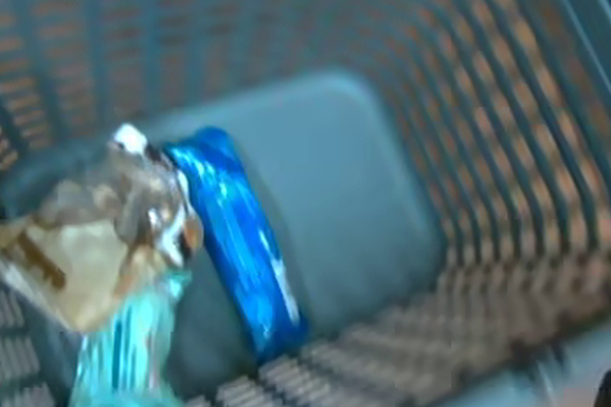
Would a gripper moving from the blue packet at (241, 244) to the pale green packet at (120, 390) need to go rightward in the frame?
no
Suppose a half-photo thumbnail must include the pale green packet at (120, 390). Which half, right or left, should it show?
left
